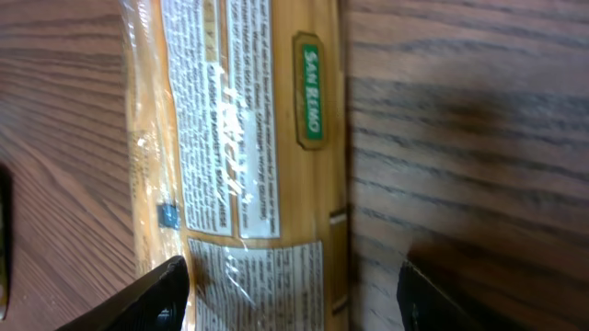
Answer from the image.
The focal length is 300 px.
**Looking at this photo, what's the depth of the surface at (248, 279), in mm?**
Depth: 88 mm.

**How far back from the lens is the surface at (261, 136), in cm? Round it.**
Looks like 8 cm.

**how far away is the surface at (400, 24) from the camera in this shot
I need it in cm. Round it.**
It's roughly 9 cm from the lens.

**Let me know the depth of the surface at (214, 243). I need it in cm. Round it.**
It's roughly 9 cm from the lens.

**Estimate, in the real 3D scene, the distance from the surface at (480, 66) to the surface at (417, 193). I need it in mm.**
Looks like 41 mm.

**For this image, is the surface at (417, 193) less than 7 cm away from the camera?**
Nope.

